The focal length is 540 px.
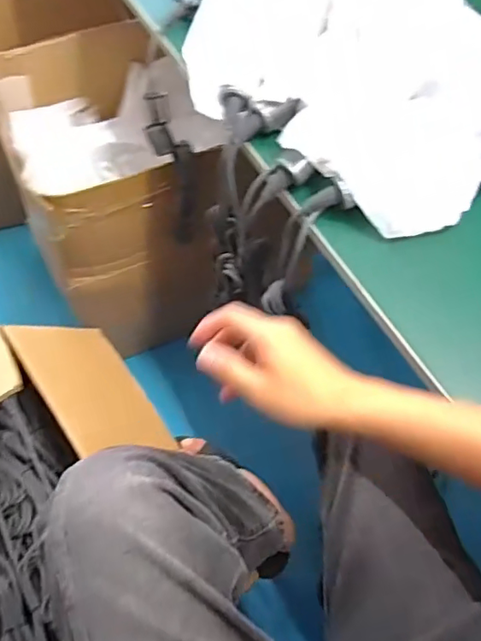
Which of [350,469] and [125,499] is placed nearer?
[125,499]

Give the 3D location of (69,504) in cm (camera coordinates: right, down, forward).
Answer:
(-13.5, 14.5, 43.8)

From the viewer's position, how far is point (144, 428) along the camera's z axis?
2.687 feet

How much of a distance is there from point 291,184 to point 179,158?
0.323 meters

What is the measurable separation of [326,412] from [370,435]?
0.038m

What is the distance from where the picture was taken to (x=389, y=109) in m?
0.608

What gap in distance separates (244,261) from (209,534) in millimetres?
398

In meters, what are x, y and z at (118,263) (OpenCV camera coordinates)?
(-0.234, -0.111, 1.042)

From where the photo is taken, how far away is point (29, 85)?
3.445ft

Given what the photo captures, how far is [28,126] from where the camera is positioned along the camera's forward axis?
1.033 m

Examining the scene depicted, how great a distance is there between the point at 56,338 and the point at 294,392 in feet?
1.782

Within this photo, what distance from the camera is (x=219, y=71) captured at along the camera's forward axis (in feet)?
2.175

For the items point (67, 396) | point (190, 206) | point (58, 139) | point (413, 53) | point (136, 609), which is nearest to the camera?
point (136, 609)

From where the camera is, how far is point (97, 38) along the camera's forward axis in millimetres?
1067

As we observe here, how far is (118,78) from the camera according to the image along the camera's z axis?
1.115m

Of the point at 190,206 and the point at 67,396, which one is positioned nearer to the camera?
the point at 67,396

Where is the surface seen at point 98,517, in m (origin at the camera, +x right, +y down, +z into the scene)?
(-0.108, 0.150, 0.423)

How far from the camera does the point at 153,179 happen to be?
2.926 feet

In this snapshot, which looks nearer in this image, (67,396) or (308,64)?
(308,64)

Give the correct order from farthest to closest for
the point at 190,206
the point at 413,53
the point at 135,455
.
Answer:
the point at 190,206
the point at 413,53
the point at 135,455

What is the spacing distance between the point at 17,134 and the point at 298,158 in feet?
2.205

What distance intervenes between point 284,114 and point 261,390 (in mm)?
359

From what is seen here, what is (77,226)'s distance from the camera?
0.946m
